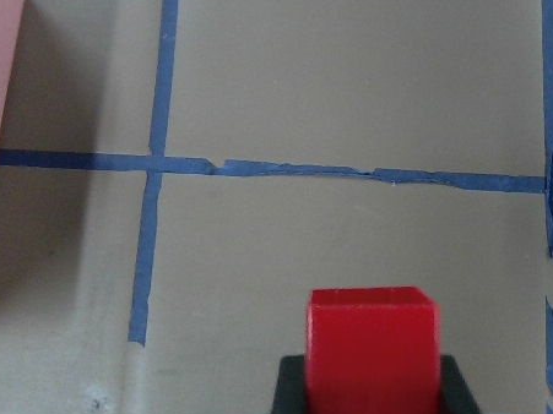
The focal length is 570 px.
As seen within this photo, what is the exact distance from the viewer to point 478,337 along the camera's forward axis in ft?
1.043

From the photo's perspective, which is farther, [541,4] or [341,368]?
[541,4]

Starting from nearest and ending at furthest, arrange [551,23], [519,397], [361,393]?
[361,393] < [519,397] < [551,23]

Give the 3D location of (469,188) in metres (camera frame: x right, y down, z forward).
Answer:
(0.113, -0.011, 0.327)

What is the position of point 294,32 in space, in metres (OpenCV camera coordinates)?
(0.011, -0.107, 0.347)

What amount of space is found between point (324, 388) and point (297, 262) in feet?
0.641

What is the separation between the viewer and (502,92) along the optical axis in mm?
331

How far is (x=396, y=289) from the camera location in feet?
0.530

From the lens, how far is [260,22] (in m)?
0.350

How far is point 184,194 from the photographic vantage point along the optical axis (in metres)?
0.343

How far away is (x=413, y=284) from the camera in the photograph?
325 millimetres

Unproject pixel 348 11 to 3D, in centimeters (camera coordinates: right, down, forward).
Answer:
(4.4, -12.1, 34.5)

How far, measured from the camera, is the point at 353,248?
0.330m

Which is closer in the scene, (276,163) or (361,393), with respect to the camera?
(361,393)

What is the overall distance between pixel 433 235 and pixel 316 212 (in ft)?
0.227

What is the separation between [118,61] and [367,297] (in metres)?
0.263

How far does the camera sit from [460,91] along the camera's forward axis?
33.4 centimetres

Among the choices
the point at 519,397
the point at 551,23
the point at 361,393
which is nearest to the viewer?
the point at 361,393

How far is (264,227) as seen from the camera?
33.6 centimetres

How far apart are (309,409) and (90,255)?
23.8 cm

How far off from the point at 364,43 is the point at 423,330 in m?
0.245

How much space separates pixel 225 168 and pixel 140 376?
128mm

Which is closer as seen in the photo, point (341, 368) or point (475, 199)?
point (341, 368)
